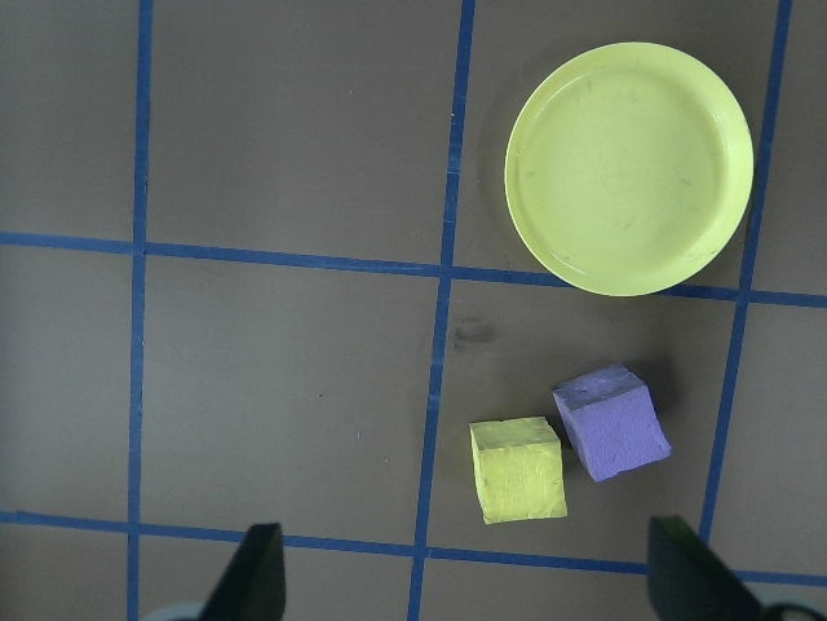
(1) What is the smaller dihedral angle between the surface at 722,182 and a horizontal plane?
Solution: 30 degrees
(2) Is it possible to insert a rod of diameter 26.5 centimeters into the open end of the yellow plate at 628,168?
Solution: no
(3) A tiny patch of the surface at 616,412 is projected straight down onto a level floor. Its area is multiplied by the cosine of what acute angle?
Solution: 1 degree
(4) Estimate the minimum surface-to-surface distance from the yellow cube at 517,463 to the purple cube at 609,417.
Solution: 0.9 centimeters
